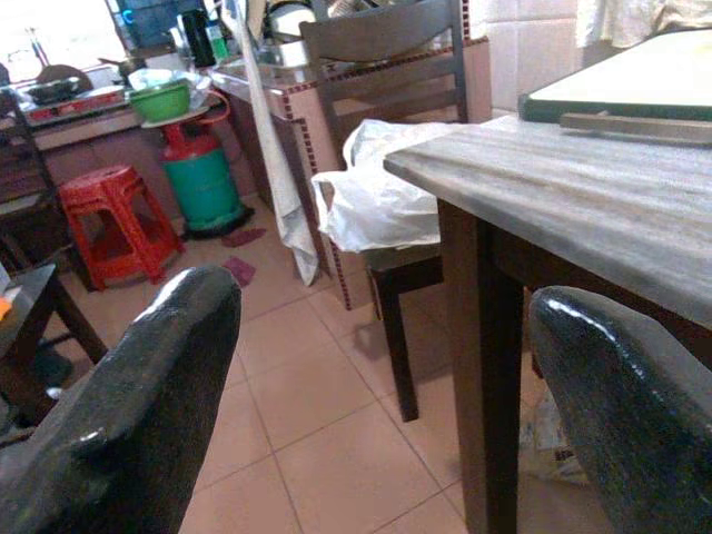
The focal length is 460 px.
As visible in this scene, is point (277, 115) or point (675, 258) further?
point (277, 115)

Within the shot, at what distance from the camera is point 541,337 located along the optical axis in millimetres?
98

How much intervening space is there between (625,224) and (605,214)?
0.051 feet

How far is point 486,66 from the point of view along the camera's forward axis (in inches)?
51.21

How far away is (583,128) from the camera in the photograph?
408mm

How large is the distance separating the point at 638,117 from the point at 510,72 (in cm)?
95.1

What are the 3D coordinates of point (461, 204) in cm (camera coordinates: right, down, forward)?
(8.0, -4.8, 36.0)

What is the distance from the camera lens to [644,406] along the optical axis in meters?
0.066

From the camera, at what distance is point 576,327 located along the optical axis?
0.084 meters

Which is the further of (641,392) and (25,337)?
(25,337)

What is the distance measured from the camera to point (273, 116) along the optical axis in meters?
1.269

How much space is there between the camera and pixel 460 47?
110.1 centimetres

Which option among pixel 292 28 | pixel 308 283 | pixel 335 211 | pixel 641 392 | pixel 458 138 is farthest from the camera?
pixel 308 283

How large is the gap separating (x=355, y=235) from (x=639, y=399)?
0.835 metres

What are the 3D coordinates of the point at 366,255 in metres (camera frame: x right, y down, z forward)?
(0.013, -0.018, 0.899)

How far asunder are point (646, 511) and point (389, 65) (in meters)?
1.189

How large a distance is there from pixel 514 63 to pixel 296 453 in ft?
3.741

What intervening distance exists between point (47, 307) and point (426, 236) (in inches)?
33.32

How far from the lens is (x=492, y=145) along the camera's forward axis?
42.4cm

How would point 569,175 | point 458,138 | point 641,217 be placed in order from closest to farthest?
point 641,217
point 569,175
point 458,138

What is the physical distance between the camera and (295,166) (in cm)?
130.3

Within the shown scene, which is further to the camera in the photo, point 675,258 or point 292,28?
point 292,28

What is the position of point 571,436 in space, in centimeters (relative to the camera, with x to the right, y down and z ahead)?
(4.1, 3.3, 8.7)
